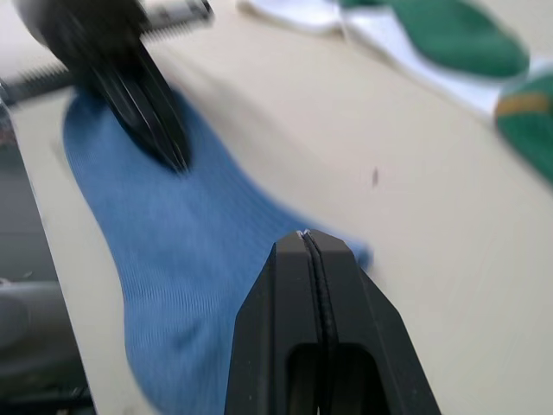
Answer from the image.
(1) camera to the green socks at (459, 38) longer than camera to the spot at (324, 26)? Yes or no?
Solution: No
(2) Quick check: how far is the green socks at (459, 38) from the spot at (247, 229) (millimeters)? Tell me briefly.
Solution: The green socks at (459, 38) and the spot at (247, 229) sit about 221 mm from each other.
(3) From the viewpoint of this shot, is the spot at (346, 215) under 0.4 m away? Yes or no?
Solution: Yes
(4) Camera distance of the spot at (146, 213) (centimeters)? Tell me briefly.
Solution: Along the camera's viewing axis, the spot at (146, 213) is 16.8 cm out.
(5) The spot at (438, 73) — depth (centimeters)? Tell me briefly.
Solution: The spot at (438, 73) sits 24.5 cm from the camera.
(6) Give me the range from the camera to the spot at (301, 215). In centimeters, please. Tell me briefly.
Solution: In camera coordinates, the spot at (301, 215) has a depth of 16.9 cm.
